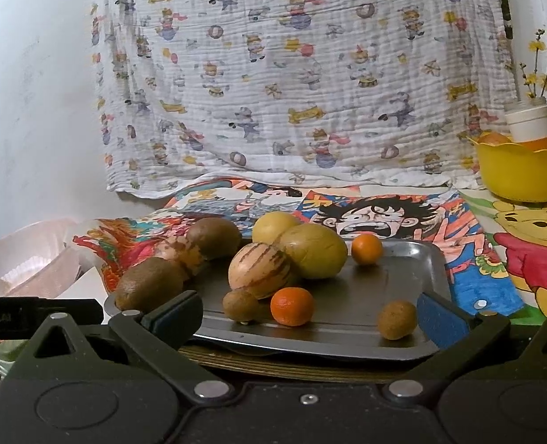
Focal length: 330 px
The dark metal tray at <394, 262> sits 328 millimeters from the camera.
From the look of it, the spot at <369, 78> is 562 millimeters from the camera.
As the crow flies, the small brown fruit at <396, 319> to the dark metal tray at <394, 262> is 133 millimeters.
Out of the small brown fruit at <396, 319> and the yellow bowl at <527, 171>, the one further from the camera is the yellow bowl.
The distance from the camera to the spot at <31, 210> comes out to 1064 millimeters.
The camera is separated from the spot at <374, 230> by 423 millimeters.
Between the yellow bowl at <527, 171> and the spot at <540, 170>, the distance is 22 millimeters.
